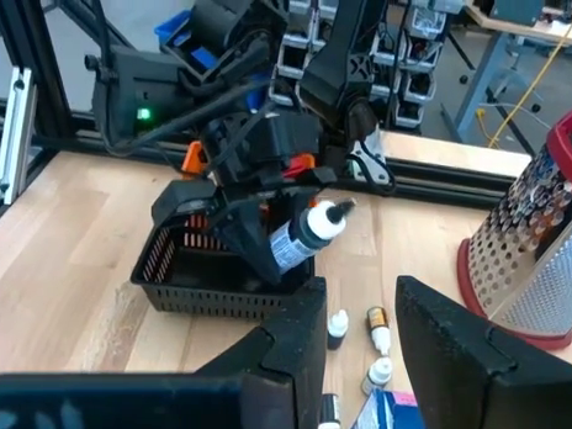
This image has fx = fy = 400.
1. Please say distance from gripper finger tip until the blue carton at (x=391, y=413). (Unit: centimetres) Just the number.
14
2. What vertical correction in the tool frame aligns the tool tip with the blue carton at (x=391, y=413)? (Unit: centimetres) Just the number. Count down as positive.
+12
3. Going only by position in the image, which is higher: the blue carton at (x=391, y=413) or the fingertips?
the fingertips
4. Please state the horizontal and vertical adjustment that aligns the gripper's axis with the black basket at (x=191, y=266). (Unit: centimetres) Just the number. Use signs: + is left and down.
+15, +13
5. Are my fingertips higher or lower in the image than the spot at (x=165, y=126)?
lower
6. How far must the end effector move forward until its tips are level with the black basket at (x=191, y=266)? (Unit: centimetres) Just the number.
28
